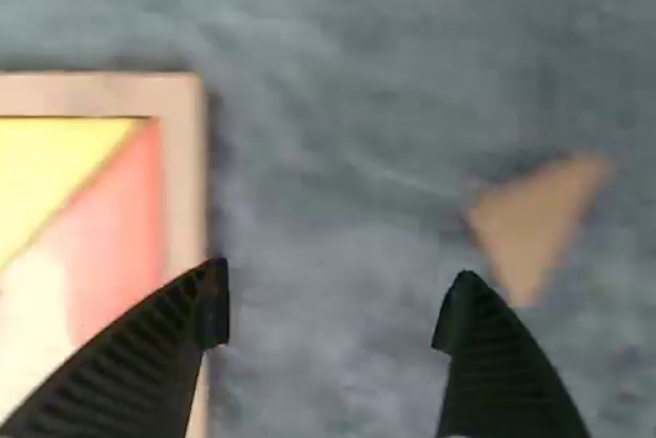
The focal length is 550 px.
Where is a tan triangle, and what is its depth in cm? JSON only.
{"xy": [533, 219], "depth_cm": 14.3}
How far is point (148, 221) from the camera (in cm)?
14.2
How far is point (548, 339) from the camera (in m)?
0.161
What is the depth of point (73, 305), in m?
0.154
